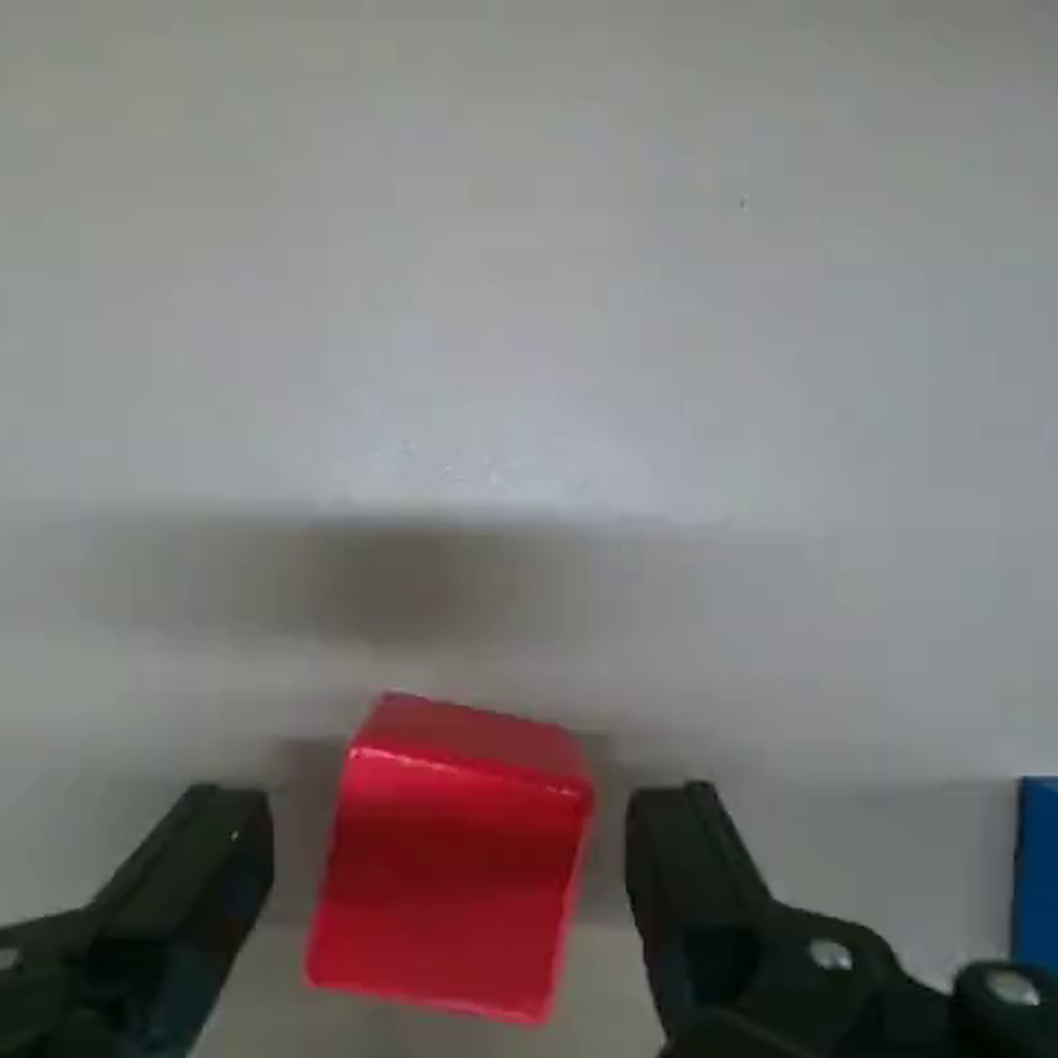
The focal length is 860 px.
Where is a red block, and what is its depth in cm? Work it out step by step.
Location: (446, 904)
Opposite edges: (425, 1003), (484, 712)
Size in pixels = sqrt((484 - 425)**2 + (1003 - 712)**2) = 297 px
True size ~ 6.1 cm
Depth = focal length * true size / size in pixels = 860 * 6.1 / 297 = 17.7 cm
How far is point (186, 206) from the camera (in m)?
0.205
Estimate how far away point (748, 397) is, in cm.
21.3
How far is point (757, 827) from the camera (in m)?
0.215
